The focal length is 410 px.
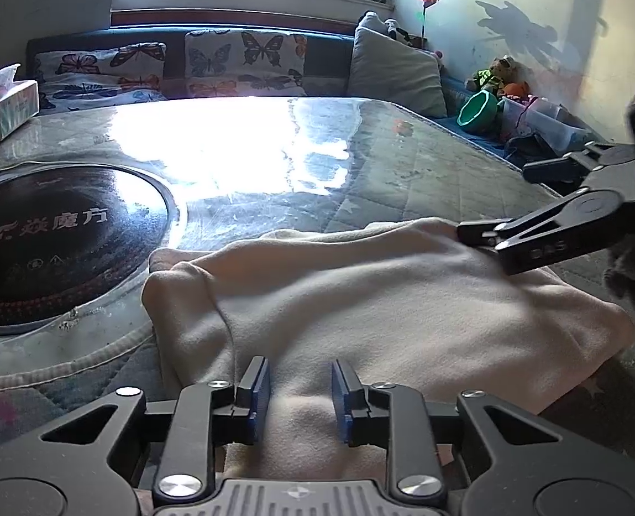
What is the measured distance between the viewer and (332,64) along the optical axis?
207.3 cm

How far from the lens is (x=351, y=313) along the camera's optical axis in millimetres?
202

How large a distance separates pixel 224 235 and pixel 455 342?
0.578 feet

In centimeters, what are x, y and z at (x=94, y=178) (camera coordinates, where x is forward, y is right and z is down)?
(34.0, -20.8, -7.6)

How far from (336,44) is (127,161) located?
199.6cm

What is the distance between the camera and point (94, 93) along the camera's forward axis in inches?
55.19

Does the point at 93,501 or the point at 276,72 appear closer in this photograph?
the point at 93,501

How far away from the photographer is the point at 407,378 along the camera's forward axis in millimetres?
168

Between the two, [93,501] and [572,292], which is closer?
[93,501]

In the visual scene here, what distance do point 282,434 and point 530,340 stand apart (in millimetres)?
140

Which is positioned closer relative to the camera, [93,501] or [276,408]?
[93,501]

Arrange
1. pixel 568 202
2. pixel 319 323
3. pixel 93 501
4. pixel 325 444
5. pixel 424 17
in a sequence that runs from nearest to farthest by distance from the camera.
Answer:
1. pixel 93 501
2. pixel 325 444
3. pixel 319 323
4. pixel 568 202
5. pixel 424 17

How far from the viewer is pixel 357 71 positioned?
2.10 m

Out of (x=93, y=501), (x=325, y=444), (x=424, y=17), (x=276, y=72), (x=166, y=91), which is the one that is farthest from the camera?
(x=424, y=17)

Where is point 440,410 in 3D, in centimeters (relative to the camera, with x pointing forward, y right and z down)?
(9.6, 3.2, 3.9)

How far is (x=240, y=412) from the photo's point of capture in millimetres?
100

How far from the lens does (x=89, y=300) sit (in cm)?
21.4

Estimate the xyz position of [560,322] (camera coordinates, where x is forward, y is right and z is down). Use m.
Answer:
(0.215, 0.147, 0.038)

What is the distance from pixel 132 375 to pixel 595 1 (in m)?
2.43

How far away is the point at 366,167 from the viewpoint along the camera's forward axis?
440 millimetres

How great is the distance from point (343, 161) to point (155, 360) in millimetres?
319

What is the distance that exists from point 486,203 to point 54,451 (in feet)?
1.43

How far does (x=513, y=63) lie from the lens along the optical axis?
2027 millimetres
